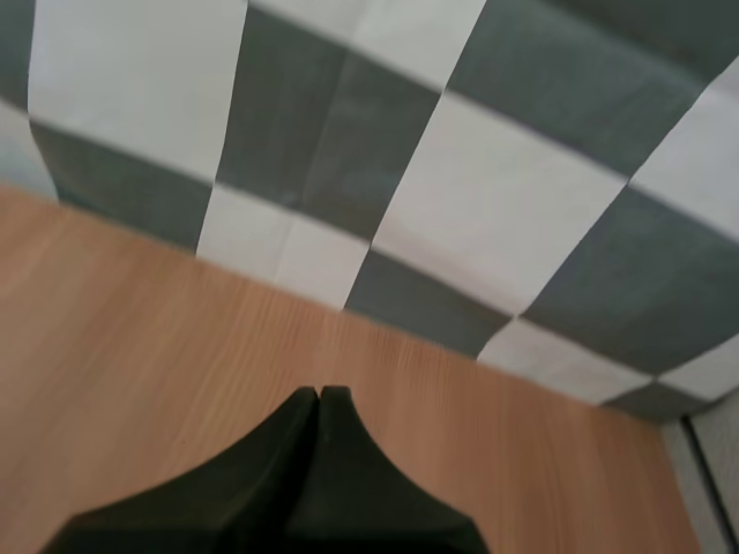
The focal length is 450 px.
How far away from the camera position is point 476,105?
0.384 metres

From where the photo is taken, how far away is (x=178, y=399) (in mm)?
414

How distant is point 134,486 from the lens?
1.162 feet

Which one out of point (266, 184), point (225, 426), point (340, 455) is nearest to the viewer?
point (340, 455)

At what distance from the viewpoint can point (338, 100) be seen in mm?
397

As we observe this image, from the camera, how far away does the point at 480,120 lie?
0.393 m

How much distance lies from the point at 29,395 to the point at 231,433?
16.8cm

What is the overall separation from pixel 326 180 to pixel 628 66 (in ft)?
0.912

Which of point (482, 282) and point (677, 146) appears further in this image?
point (482, 282)

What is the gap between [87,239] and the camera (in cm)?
50.1

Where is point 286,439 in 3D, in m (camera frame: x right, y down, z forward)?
(-0.016, 0.030, 0.084)

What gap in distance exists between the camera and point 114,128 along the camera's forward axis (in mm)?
444

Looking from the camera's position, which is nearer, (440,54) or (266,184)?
(440,54)

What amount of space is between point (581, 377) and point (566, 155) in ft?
1.092

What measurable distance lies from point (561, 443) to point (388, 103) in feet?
1.507

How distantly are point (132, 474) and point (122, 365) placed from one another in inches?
4.14

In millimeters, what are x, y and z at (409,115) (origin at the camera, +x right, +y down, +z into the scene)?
(33, -148, 398)

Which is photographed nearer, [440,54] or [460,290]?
[440,54]

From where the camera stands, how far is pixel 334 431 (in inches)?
3.73

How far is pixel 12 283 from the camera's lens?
0.431 m

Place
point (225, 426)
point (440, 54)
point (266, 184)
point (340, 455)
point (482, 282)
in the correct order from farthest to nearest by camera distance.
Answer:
point (482, 282)
point (266, 184)
point (225, 426)
point (440, 54)
point (340, 455)

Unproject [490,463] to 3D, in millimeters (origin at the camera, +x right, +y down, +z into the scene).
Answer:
(133, 204, 501)

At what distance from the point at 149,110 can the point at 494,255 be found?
1.238ft
